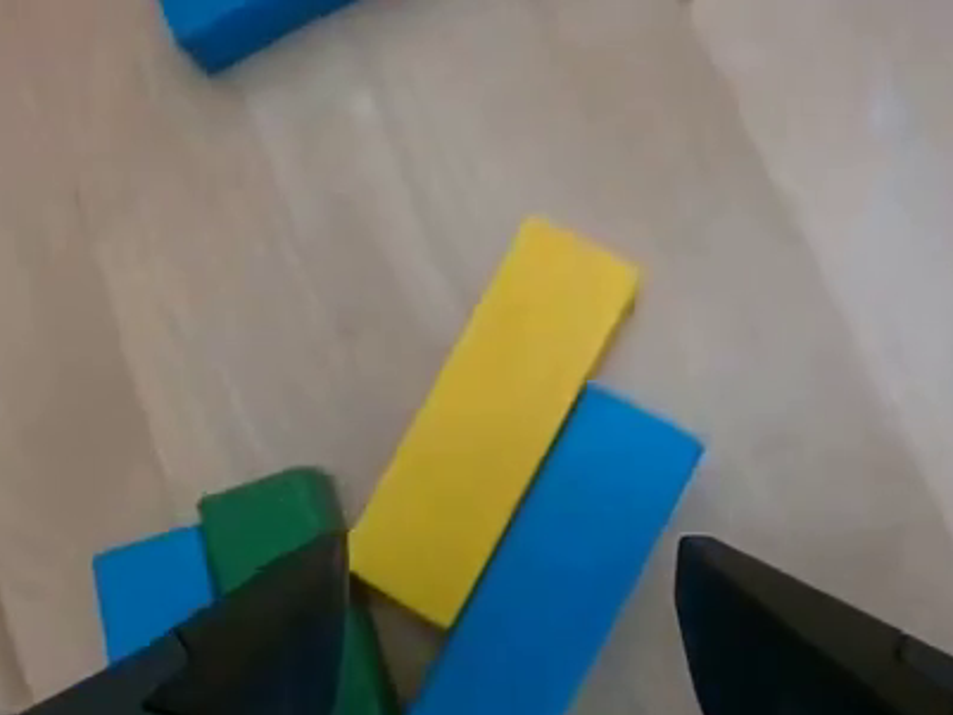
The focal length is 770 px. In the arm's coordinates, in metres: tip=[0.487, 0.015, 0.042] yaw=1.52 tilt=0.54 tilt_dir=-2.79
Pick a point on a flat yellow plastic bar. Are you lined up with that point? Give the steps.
Flat yellow plastic bar: at (493, 419)
Going straight down, the gripper lands at: (537, 556)
Offset right in the picture ≈ -0.007 m
Offset up in the picture ≈ 0.025 m
Picture right, in the arm's axes = (cos(yaw), sin(yaw)) = (cos(1.52), sin(1.52)) = (0.051, 0.999)
Picture up, in the arm's axes = (-sin(yaw), cos(yaw)) = (-0.999, 0.051)
Move = offset right * picture right + offset up * picture up = -0.007 * (0.051, 0.999) + 0.025 * (-0.999, 0.051) = (-0.025, -0.006) m
Target = tip + move = (0.487, 0.015) + (-0.025, -0.006) = (0.462, 0.009) m
Distance to move = sqrt((-0.025)^2 + (-0.006)^2) = 0.026 m
Lined up (within 0.02 m)? 0.026 >= 0.02, so no
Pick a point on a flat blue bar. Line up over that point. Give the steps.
Flat blue bar: at (552, 590)
Going straight down, the gripper lands at: (537, 556)
Offset right in the picture ≈ 0.003 m
Offset up in the picture ≈ -0.006 m
Picture right, in the arm's axes = (cos(yaw), sin(yaw)) = (cos(1.52), sin(1.52)) = (0.051, 0.999)
Picture up, in the arm's axes = (-sin(yaw), cos(yaw)) = (-0.999, 0.051)
Move = offset right * picture right + offset up * picture up = 0.003 * (0.051, 0.999) + (-0.006) * (-0.999, 0.051) = (0.006, 0.003) m
Target = tip + move = (0.487, 0.015) + (0.006, 0.003) = (0.493, 0.018) m
Distance to move = sqrt(0.006^2 + 0.003^2) = 0.007 m
Lined up to begin with (within 0.02 m)? 0.007 < 0.02, so yes
